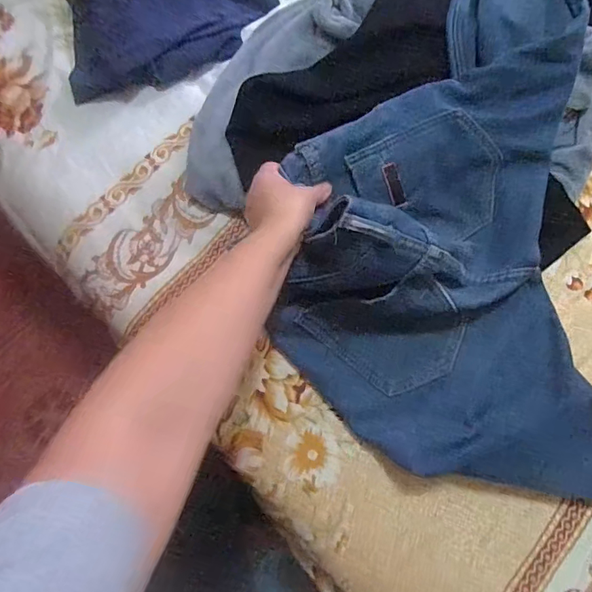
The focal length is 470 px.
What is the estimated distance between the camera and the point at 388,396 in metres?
0.493

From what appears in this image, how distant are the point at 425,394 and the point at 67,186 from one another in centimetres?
49.8

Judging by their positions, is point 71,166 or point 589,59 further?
point 71,166

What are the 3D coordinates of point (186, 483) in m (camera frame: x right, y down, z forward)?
(-0.069, 0.120, 0.312)

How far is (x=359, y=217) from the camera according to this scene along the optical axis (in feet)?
1.274

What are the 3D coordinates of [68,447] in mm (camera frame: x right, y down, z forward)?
(-128, 85, 278)

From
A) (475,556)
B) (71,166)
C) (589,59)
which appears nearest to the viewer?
(475,556)

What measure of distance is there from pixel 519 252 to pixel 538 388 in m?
0.153

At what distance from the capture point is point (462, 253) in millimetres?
512

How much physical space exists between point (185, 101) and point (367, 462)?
497 millimetres

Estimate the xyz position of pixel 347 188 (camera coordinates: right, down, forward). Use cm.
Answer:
(5.7, -11.7, 50.6)

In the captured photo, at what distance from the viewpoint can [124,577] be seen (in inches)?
9.07

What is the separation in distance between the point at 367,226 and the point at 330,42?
0.349 meters

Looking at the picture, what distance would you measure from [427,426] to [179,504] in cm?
27.8

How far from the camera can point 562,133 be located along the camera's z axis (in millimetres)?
548

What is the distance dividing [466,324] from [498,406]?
0.306 feet

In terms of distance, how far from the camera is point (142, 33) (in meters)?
0.622

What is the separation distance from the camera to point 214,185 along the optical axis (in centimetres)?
55.7

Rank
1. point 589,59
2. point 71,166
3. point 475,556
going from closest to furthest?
point 475,556
point 589,59
point 71,166

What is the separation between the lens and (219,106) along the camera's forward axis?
571 millimetres

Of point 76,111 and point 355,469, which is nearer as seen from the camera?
point 355,469

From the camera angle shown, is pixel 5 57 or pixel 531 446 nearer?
pixel 531 446

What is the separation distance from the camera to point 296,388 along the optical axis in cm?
51.0
